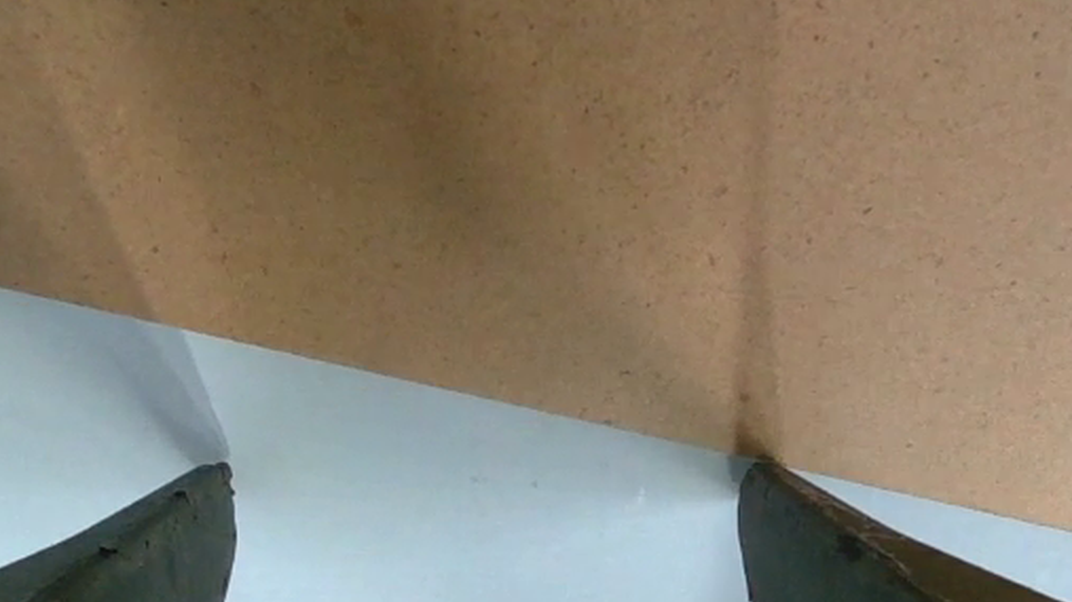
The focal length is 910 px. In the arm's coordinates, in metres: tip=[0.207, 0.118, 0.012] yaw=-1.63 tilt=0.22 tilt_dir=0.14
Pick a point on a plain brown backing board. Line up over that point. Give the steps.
Plain brown backing board: at (838, 167)
Going straight down, the gripper lands at: (483, 478)
Offset right in the image ~ 0.046 m
Offset up in the image ~ 0.056 m
Image right, in the arm's axes = (cos(yaw), sin(yaw)) = (cos(-1.63), sin(-1.63)) = (-0.059, -0.998)
Image up, in the arm's axes = (-sin(yaw), cos(yaw)) = (0.998, -0.059)
Move = offset right * image right + offset up * image up = 0.046 * (-0.059, -0.998) + 0.056 * (0.998, -0.059) = (0.053, -0.049) m
New position = tip + move = (0.207, 0.118) + (0.053, -0.049) = (0.260, 0.069) m
Length of the move = sqrt(0.053**2 + (-0.049)**2) = 0.072 m
Already lined up (within 0.02 m)? 0.072 >= 0.02, so no
